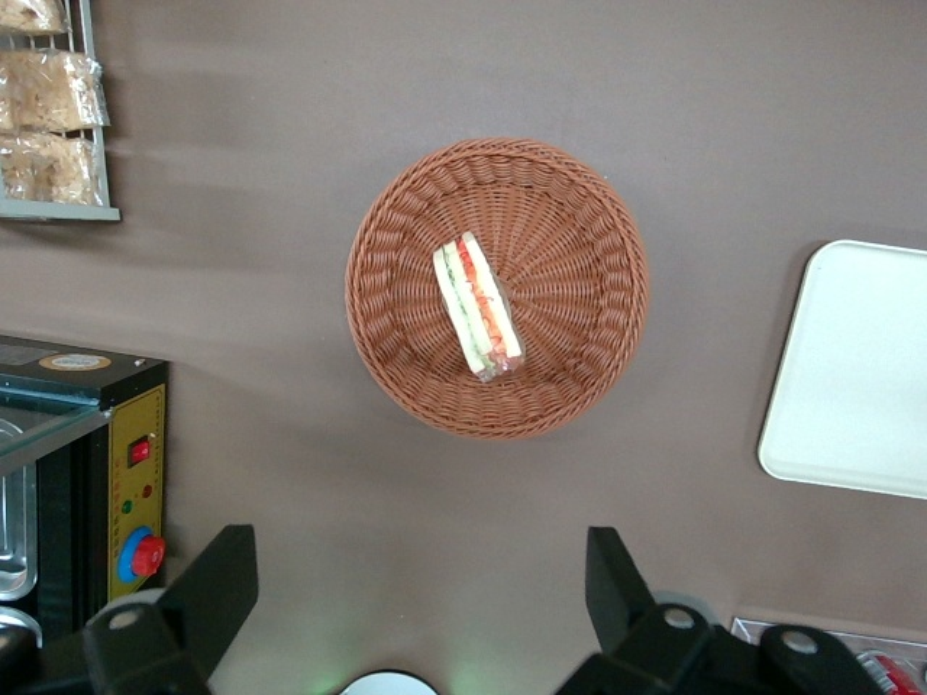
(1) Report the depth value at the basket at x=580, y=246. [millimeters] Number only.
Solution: 575
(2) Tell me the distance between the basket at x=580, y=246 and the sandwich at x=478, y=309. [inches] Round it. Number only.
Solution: 6
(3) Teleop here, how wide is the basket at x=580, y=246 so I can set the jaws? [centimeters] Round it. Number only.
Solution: 29
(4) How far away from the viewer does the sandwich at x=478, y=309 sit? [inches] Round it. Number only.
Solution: 20
